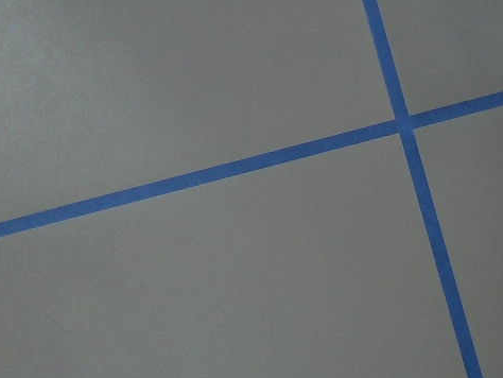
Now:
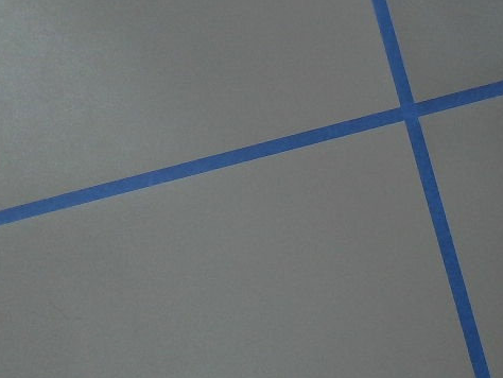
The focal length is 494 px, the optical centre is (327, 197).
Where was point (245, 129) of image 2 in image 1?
[241, 141]
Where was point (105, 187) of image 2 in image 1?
[101, 200]
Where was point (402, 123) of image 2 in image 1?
[397, 135]
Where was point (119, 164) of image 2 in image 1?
[115, 176]
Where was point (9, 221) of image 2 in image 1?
[4, 234]
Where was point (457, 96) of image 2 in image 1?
[452, 108]
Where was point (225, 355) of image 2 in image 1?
[221, 367]
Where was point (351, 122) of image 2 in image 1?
[346, 134]
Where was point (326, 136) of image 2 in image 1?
[321, 148]
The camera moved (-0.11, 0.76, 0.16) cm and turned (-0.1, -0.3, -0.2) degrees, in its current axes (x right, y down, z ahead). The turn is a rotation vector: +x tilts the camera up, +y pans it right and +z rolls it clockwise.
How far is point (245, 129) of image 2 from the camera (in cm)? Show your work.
In image 1: (241, 141)
Lens distortion: small
Without the rotation = (241, 141) rotated by (0.1, 0.3, 0.2) degrees = (244, 140)
Disparity in y = 140 - 129 = 11 px
Pixels from centre = 140 - 197 = -57 px
Depth = (focal length * move down - pixels from centre * move ahead) / disparity = (494 * 0.76 - (-57) * 0.16) / 11 = (375.44 - (-9.12)) / 11 = 384.56 / 11 = 35.0 cm
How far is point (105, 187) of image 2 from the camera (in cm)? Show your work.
In image 1: (101, 200)
Lens distortion: small
Without the rotation = (101, 200) rotated by (0.1, 0.3, 0.2) degrees = (104, 198)
Disparity in y = 198 - 187 = 11 px
Pixels from centre = 198 - 197 = 1 px
Depth = (focal length * move down - pixels from centre * move ahead) / disparity = (494 * 0.76 - 1 * 0.16) / 11 = (375.44 - 0.16) / 11 = 375.28 / 11 = 34.1 cm
